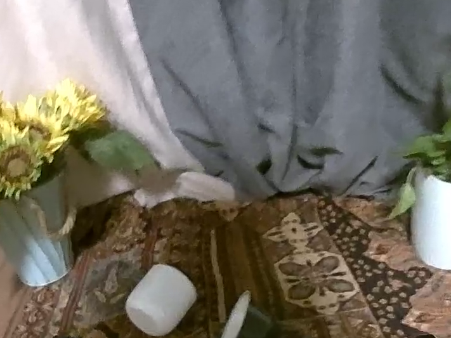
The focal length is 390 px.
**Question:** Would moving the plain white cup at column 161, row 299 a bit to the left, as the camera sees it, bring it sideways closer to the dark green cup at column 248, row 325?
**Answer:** No

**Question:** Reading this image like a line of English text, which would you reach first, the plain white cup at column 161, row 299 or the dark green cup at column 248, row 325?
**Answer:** The plain white cup

